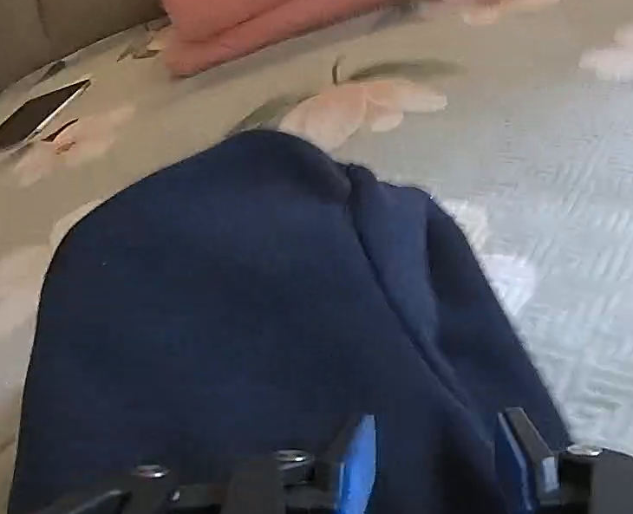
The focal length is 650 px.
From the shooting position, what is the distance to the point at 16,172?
859 millimetres

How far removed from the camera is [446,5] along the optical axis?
0.839 meters

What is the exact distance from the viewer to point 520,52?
2.031 feet

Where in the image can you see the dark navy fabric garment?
(255, 322)

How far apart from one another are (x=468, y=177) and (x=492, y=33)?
32.6 centimetres

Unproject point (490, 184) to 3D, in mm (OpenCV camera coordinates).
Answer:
(119, -51, 434)

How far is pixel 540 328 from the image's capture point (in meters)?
0.312

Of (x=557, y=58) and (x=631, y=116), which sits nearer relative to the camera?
(x=631, y=116)

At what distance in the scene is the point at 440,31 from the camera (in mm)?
751

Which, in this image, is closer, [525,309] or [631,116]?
[525,309]

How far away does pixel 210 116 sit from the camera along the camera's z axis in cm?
74.3

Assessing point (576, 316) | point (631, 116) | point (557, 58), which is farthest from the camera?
point (557, 58)

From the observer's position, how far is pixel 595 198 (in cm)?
38.5

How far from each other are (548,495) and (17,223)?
2.354 feet

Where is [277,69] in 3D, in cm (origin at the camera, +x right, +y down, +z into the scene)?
(-5.5, -24.0, 81.4)

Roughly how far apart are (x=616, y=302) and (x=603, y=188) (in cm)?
11.2

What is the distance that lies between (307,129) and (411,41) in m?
0.227

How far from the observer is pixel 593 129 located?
455mm
